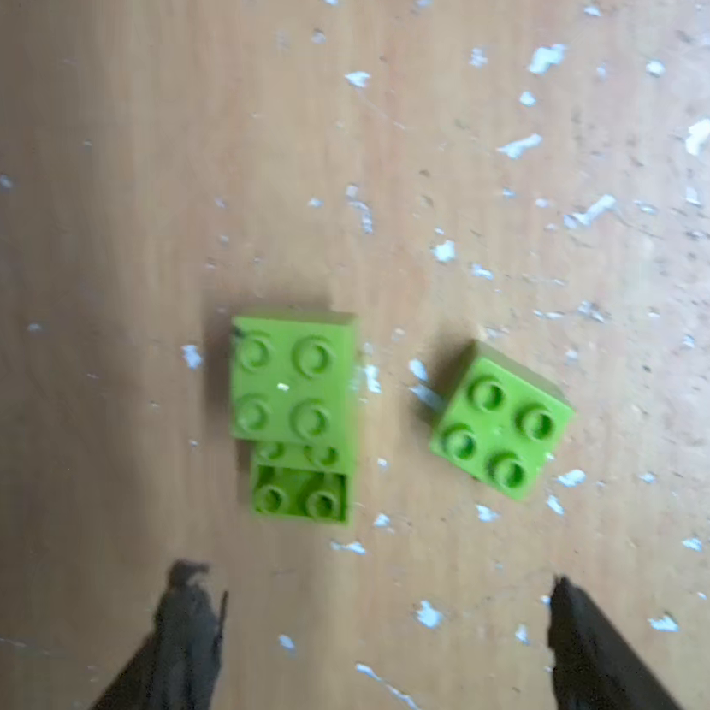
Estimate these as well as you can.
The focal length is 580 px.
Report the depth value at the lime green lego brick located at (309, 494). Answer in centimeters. Its depth is about 17.4 cm.
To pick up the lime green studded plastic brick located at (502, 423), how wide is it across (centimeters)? About 3.2 cm.
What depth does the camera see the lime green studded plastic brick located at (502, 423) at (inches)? 6.6 in from the camera.
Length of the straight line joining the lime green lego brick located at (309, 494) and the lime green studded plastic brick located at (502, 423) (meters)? It comes to 0.061 m.
